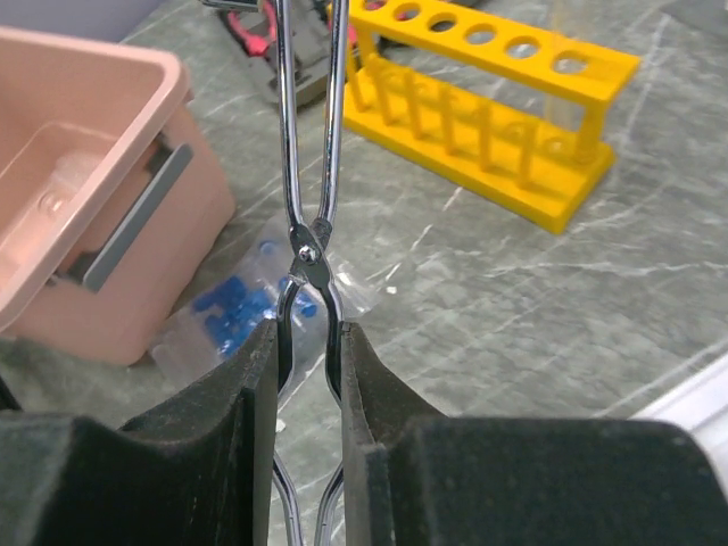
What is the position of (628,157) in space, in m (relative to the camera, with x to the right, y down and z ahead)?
(0.194, -0.085, 0.374)

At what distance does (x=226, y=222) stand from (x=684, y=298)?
339 millimetres

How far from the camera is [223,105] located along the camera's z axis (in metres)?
0.504

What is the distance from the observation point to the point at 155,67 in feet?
1.045

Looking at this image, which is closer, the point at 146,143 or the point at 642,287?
the point at 146,143

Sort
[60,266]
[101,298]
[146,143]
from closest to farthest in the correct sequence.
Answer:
[60,266], [146,143], [101,298]

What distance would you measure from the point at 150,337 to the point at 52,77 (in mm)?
240

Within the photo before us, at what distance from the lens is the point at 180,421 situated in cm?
7.2

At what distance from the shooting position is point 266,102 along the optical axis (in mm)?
490

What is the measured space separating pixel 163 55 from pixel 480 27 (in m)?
0.217

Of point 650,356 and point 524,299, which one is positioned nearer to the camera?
point 650,356

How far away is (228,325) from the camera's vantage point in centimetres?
34.5

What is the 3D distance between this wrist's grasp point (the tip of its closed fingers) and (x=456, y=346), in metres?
0.204

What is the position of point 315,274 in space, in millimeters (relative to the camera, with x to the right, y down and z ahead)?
(-15, 0, 149)

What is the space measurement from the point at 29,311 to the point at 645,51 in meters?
0.489

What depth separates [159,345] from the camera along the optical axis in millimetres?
363

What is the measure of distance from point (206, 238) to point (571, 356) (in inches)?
11.14

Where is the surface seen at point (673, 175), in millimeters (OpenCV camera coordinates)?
(217, -69, 360)

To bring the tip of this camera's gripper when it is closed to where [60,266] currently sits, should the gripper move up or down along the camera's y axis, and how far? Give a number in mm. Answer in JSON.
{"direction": "up", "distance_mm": 22}

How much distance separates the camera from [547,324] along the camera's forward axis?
1.081ft

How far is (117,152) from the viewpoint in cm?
28.0

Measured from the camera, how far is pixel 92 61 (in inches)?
13.83

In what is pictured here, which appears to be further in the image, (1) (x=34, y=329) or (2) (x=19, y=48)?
(2) (x=19, y=48)

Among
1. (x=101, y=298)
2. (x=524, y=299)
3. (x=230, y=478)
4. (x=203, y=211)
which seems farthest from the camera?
(x=203, y=211)

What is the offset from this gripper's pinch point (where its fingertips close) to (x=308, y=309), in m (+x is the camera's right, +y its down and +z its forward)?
(-0.022, 0.007, 0.187)

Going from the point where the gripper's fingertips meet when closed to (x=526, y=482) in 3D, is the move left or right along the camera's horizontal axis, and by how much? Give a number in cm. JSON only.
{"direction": "right", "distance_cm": 2.6}

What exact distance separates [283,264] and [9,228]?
0.331m
